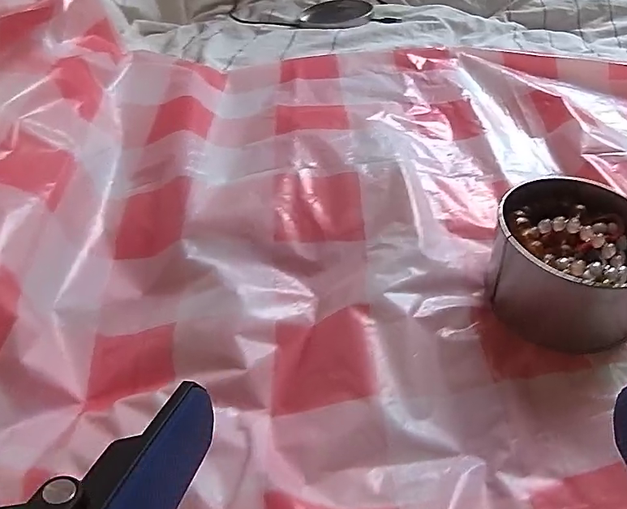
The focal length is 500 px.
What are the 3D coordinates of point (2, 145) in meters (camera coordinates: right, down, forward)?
(-0.199, -0.065, 0.265)

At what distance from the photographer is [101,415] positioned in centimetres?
21.9

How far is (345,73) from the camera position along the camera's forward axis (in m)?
0.454

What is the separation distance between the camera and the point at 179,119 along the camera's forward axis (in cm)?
38.0

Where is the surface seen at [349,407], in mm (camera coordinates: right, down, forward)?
(15, 72, 227)

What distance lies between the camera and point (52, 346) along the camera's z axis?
24.4cm

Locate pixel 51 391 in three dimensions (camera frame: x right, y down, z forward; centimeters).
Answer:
(-14.1, 7.1, 23.1)

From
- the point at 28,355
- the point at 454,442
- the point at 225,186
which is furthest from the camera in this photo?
the point at 225,186

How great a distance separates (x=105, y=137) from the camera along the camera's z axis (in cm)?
35.5

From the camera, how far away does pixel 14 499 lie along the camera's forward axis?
0.166m

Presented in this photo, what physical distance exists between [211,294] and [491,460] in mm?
166

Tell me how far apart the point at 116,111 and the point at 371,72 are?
23.6cm

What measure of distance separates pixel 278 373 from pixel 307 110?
0.232 meters

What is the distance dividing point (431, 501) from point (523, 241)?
0.150 metres

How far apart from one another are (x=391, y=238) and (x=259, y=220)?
80 mm

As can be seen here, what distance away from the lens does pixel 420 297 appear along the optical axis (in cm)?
26.2

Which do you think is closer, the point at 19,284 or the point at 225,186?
the point at 19,284

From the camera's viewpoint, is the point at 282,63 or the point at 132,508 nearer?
the point at 132,508

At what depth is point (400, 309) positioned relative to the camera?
0.258 meters

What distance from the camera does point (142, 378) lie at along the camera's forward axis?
0.801 feet

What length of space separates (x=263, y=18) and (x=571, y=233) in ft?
1.776

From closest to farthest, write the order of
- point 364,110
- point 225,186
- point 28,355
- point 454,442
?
point 454,442, point 28,355, point 225,186, point 364,110

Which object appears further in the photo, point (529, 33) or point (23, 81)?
point (529, 33)
